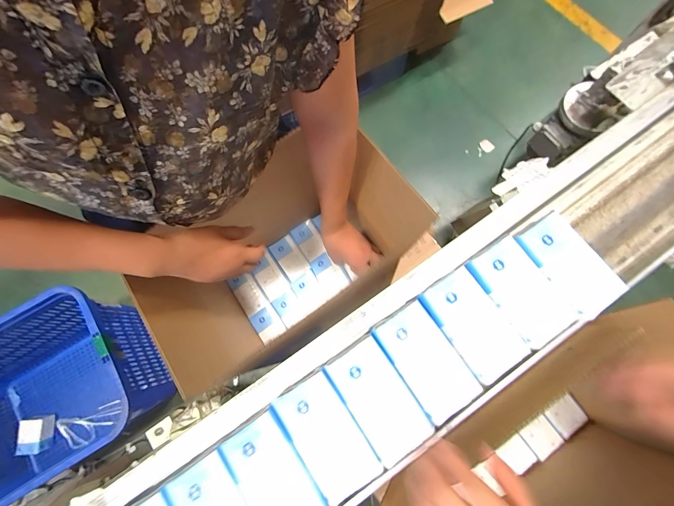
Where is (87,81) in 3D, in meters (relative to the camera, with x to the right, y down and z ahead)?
(-0.152, -0.105, 0.187)

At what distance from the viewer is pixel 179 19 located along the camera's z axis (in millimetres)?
185

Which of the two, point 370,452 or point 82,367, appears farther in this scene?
point 82,367

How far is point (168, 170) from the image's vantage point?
26.3cm

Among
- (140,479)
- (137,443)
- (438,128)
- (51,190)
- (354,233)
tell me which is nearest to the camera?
(51,190)

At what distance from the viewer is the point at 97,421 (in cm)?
123.6

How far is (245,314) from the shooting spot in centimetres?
71.6

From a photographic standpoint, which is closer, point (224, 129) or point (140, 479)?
point (224, 129)

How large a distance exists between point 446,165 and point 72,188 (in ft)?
4.916

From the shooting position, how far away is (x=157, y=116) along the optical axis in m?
0.226

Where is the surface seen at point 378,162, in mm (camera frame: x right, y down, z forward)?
(65, -143, 479)

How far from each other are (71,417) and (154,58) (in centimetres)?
161.9

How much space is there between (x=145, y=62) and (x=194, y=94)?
34mm

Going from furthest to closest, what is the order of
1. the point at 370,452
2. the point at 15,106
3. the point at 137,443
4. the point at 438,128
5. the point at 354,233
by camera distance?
the point at 438,128 > the point at 137,443 > the point at 354,233 > the point at 370,452 > the point at 15,106

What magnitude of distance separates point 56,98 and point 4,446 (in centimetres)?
168.8

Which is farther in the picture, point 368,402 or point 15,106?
point 368,402

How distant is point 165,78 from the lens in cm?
20.9

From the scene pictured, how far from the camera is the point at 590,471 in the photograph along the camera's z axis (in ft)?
2.018

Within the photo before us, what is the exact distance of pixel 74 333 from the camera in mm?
1246

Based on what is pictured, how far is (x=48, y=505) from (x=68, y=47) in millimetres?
990

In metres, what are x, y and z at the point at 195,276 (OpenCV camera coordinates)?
(-0.188, 0.031, 0.405)

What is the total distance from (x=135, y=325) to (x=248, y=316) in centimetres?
75.5

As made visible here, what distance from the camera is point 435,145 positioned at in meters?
1.521
